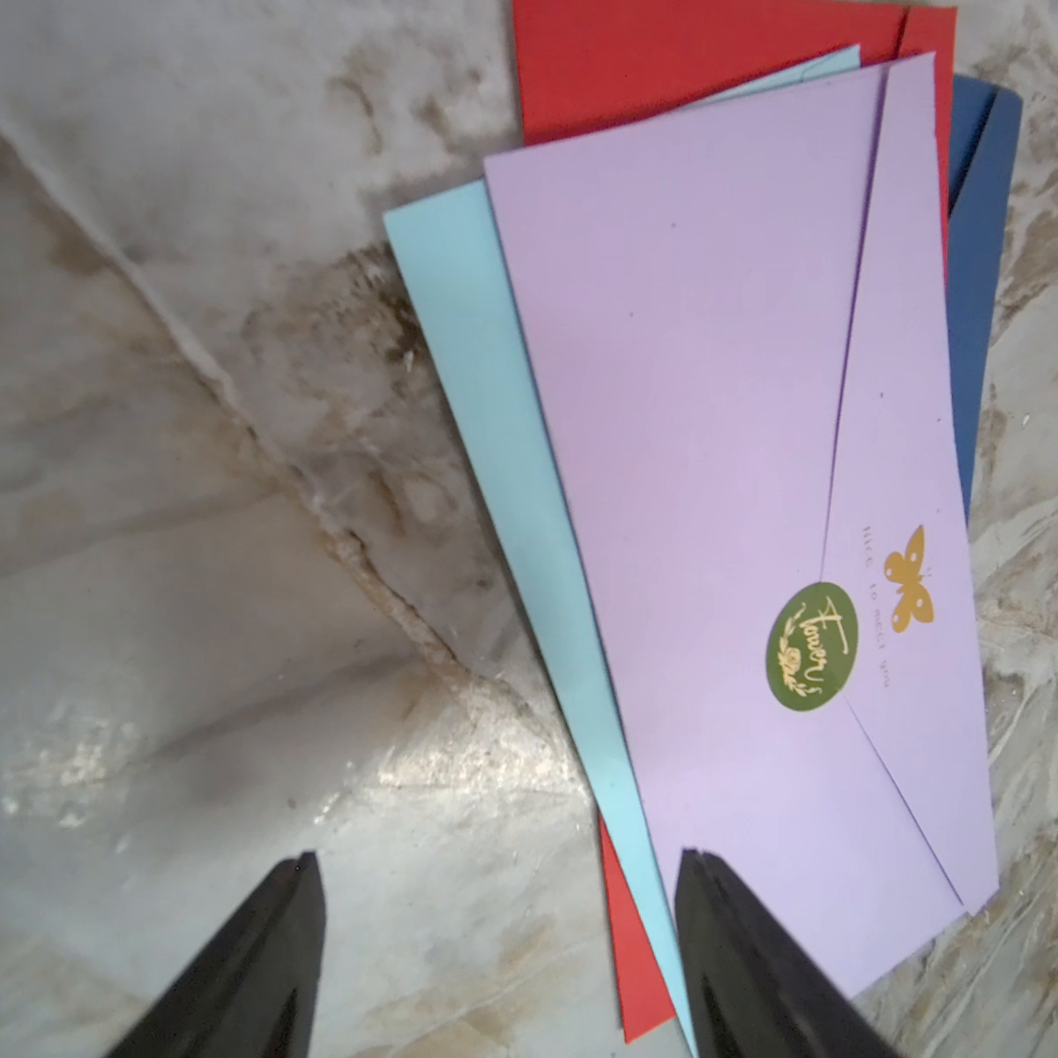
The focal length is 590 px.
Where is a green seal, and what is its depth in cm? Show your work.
Pixel: (813, 646)
Edge pixels: (801, 710), (823, 582)
Size in pixels = √((823 − 801)² + (710 − 582)²) = 130 px
Real size ≈ 3.3 cm
Distance = focal length × real size / size in pixels = 590 × 3.3 / 130 = 15.0 cm
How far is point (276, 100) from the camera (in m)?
0.095
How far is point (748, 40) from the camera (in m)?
0.123
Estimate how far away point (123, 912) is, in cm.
10.6
